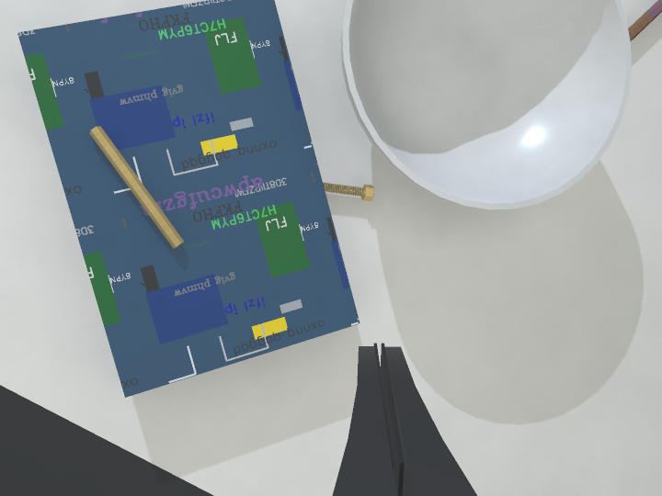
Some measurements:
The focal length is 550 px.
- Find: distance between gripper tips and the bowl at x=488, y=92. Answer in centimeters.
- 24 centimeters.
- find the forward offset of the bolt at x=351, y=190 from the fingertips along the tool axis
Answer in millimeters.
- 181 millimeters.
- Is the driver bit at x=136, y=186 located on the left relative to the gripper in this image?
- Yep.
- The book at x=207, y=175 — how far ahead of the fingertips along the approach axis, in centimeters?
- 15 centimeters.
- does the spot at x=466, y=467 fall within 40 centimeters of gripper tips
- Yep.
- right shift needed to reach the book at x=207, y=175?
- Nope.
